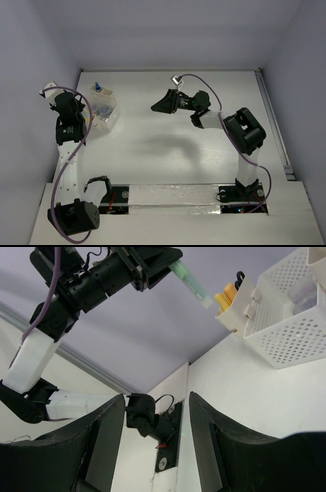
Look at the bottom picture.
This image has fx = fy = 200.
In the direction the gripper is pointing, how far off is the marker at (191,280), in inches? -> 11.0
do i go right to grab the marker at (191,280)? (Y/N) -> Y
